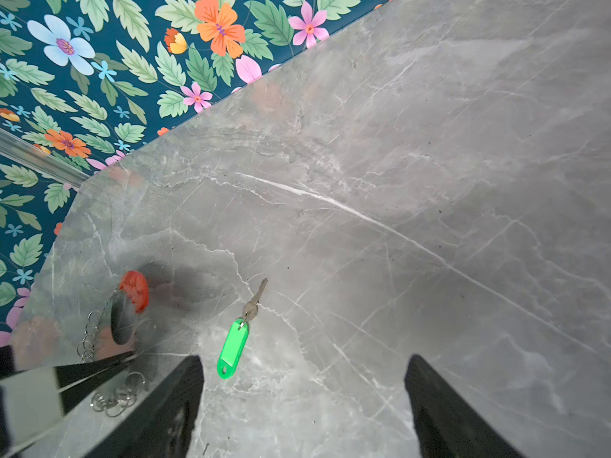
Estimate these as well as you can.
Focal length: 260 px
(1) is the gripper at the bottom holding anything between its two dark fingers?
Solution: no, nothing between them
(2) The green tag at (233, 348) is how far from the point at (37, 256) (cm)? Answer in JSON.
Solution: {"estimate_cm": 69.8}
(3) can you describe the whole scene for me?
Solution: a grey, marble-look surface with white veins fills most of the view, with a key on a bright green tag lying on it. at the left there's a reddish-orange object near some metal rings or chain, partly behind a dark and light grey piece of equipment. a dark teal floral pattern with colorful flowers and leaves shows at the top left, and two dark blurry gripper fingers poke in at the bottom.
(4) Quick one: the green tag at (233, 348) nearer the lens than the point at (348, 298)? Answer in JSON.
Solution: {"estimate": false}
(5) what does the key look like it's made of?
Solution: metal
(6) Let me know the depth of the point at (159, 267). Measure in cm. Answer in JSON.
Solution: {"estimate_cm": 34.5}
